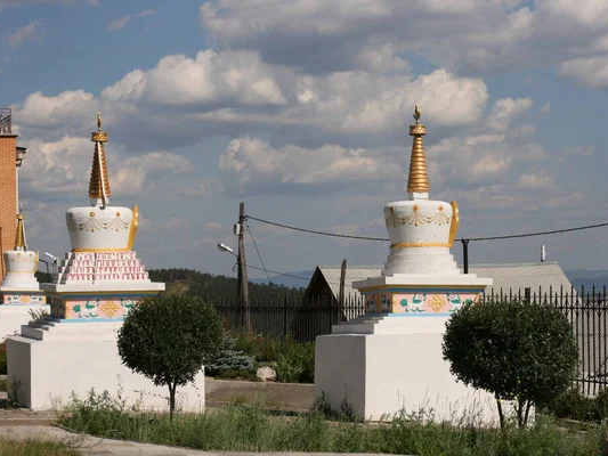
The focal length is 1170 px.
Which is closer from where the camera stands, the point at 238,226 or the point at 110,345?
the point at 110,345

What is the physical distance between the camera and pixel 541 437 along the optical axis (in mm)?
13213

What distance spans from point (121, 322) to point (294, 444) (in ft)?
23.1

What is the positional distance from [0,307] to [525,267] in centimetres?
2001

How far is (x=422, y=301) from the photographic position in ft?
62.3

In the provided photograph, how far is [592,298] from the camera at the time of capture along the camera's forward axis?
19198 millimetres

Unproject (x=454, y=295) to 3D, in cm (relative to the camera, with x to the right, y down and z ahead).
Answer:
(246, 111, 1910)

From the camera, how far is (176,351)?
16349 millimetres

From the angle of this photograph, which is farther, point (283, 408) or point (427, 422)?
point (283, 408)

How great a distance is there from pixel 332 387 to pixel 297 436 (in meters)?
4.77

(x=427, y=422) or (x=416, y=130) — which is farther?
(x=416, y=130)

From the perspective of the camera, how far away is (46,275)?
58.9 m

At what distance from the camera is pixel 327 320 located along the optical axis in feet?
90.7

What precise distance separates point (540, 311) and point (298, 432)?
3377mm

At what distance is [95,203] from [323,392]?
5605 millimetres

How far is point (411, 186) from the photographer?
19.8 metres

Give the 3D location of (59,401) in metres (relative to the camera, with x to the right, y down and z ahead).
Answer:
(-4.07, 2.90, 19.56)

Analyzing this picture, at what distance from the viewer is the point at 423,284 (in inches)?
744

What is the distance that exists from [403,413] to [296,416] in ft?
7.06

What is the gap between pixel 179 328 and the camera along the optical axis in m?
16.4

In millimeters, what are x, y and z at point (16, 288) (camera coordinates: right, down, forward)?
(-9482, 2013, 38703)

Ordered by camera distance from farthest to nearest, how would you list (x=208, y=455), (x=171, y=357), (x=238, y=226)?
(x=238, y=226) > (x=171, y=357) > (x=208, y=455)

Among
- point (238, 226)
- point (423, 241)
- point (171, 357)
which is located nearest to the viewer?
point (171, 357)
